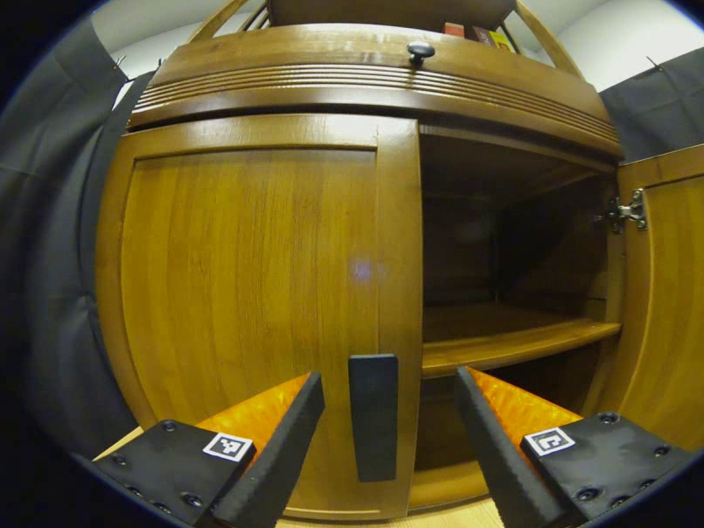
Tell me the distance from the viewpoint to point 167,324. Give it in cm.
18cm
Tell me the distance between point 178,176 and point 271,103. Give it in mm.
100mm
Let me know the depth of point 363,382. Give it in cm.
16cm
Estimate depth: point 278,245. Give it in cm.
19cm
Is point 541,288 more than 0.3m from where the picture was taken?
yes
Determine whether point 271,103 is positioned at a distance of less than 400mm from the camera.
yes
